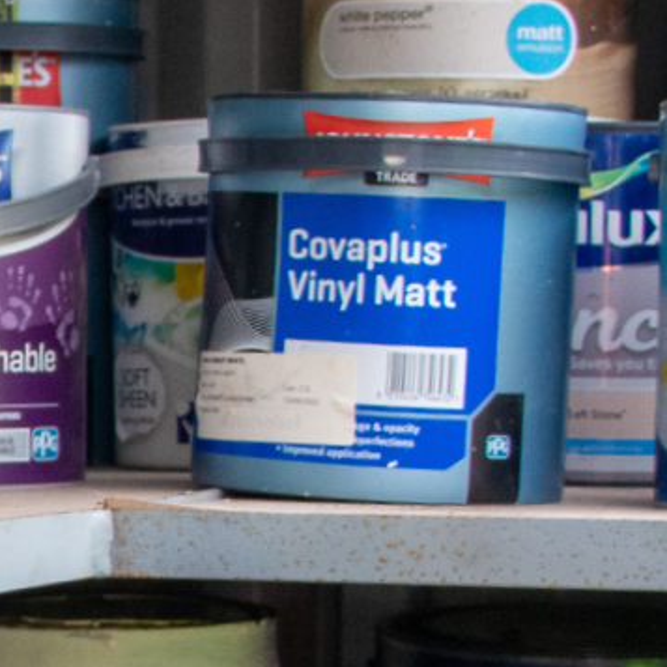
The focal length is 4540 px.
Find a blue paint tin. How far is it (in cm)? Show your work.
Pixel: (387, 298)
Opposite edges: (350, 499), (430, 98)
Span in the image = √((430 - 350)² + (499 - 98)²) = 409 px
True span ≈ 17.4 cm
Depth = focal length × true span / span in the image = 4540 × 17.4 / 409 = 193.1 cm
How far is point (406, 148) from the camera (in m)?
1.908
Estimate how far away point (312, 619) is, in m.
2.428
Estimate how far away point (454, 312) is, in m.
1.925
